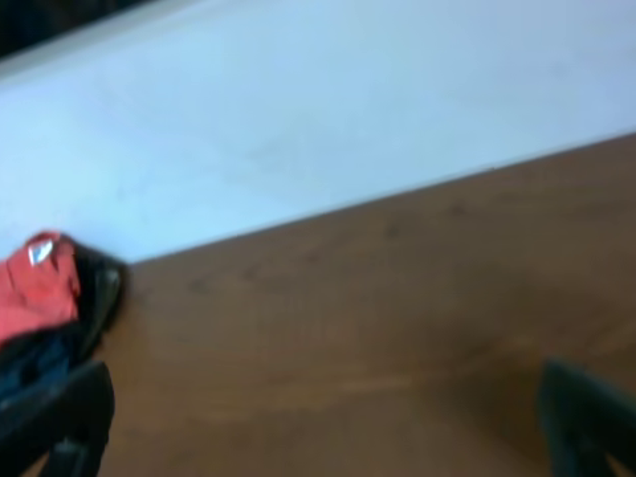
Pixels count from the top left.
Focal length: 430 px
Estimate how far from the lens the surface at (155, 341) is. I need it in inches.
about 25.2 in
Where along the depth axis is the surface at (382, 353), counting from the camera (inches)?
about 19.9 in
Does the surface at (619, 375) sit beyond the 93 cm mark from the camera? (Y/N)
N
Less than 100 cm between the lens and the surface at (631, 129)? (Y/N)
Y
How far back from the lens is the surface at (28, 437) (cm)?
about 6.9 cm
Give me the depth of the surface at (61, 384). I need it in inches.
about 3.1 in
